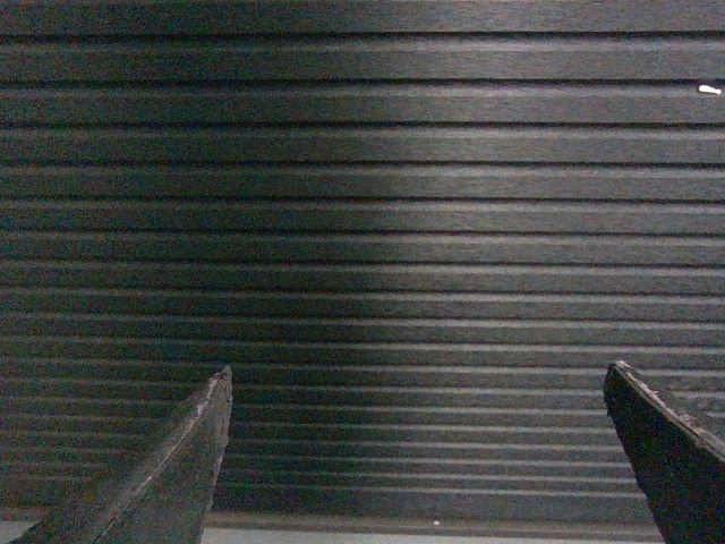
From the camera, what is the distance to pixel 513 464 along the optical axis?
0.41 m

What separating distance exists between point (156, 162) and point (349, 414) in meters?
0.24

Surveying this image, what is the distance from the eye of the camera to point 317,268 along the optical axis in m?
0.32

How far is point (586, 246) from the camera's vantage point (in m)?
0.30

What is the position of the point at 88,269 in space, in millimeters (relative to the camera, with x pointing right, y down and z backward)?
(-203, -8, -322)

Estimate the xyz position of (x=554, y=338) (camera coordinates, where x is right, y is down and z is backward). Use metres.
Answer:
(0.139, 0.044, -0.345)

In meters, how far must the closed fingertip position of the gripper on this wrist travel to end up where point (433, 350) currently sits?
0.26

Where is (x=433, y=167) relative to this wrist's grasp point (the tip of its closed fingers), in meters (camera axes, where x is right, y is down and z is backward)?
(0.028, -0.092, -0.177)

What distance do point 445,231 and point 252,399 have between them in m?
0.22

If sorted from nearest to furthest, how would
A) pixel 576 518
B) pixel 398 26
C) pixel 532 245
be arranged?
1. pixel 398 26
2. pixel 532 245
3. pixel 576 518

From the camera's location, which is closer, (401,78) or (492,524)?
(401,78)

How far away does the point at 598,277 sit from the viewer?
31.6cm

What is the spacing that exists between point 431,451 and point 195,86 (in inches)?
13.54

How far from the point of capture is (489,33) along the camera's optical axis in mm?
247

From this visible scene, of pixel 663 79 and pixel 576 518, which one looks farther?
pixel 576 518

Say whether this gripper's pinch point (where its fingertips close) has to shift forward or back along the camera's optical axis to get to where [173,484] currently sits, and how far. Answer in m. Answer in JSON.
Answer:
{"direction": "back", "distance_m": 0.026}

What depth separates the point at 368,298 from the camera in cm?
32.9

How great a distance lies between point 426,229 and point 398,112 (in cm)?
7.5

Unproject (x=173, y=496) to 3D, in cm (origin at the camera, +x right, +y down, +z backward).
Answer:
(-3.3, 3.6, -7.5)

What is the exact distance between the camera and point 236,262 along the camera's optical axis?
31.6 cm

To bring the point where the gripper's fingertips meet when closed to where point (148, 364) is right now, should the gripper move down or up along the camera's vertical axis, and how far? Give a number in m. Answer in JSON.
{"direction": "down", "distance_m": 0.046}

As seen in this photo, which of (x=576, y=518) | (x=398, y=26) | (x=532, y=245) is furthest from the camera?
(x=576, y=518)

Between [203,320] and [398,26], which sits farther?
[203,320]

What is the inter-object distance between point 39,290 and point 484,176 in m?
0.33

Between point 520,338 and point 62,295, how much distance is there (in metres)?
0.35

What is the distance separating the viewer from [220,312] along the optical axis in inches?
13.38

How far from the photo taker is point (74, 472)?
42.9 cm
